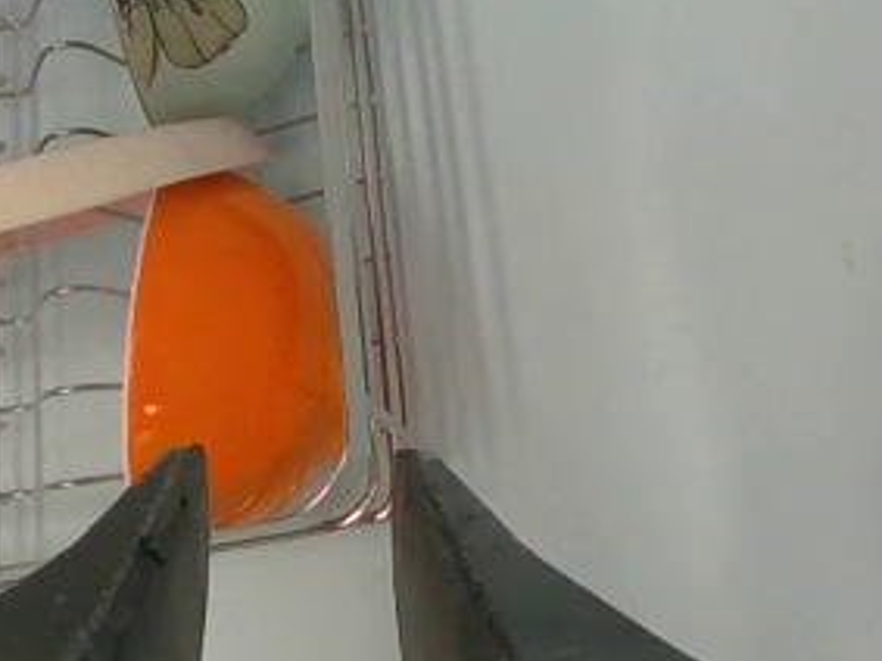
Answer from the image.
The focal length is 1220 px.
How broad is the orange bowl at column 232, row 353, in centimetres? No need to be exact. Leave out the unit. 6
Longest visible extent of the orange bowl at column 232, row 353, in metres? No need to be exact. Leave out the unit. 0.10
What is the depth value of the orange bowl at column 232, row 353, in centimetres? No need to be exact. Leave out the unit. 31
